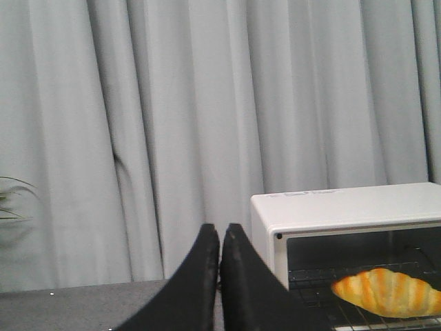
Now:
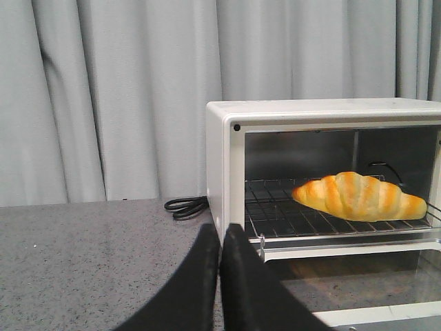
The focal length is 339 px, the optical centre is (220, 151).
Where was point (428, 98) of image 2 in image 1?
out of view
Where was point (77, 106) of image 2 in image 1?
[141, 198]
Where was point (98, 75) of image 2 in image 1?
[158, 171]
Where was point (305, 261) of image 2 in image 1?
out of view
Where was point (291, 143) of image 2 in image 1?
hidden
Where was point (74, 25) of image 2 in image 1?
[139, 133]
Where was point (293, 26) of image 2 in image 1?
[323, 118]
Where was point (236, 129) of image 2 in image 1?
[278, 237]
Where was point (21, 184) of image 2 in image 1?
[94, 265]
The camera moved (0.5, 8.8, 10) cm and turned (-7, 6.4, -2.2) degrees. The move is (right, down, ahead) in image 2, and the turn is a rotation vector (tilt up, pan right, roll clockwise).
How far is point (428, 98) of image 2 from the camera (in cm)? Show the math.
Same point in image 1: out of view, so can't triangulate
Depth by eye ~ 77.6 cm
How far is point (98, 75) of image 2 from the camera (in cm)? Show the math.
Same point in image 1: (158, 171)
Lens distortion: small
With the camera's turn undone = (158, 171) rotated by (7, -6.4, 2.2) degrees = (118, 126)
Disparity in y = 126 - 75 = 51 px
Pixels from centre = 126 - 151 = -25 px
Depth = (focal length * move down - pixels from centre * move ahead) / disparity = (339 * 8.8 - (-25) * 10) / 51 = (2983.2 - (-250)) / 51 = 3233.2 / 51 = 63.4 cm
